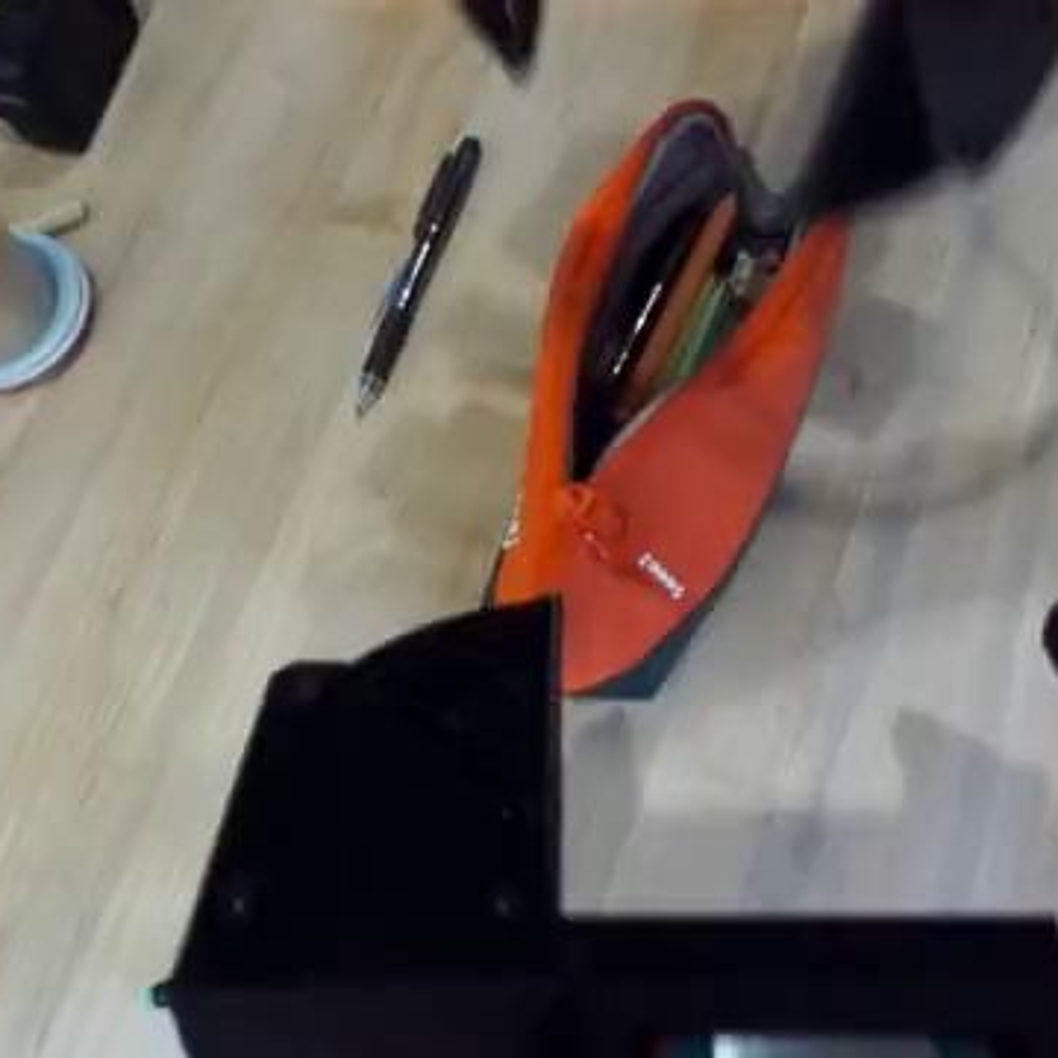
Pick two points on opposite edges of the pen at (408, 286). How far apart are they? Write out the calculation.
Real size ~ 14.5 cm
Endpoints: (356, 415), (471, 135)
Apparent size = sqrt((471 - 356)**2 + (415 - 135)**2) = 303 px
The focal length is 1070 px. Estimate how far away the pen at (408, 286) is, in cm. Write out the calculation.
Depth = focal length * real size / apparent size = 1070 * 14.5 / 303 = 51.2 cm
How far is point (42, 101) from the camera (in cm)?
50.6
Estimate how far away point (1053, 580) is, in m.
0.412
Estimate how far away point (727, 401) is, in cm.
36.1
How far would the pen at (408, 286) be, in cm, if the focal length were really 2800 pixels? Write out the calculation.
Depth = focal length * real size / apparent size = 2800 * 14.5 / 303 = 134.0 cm
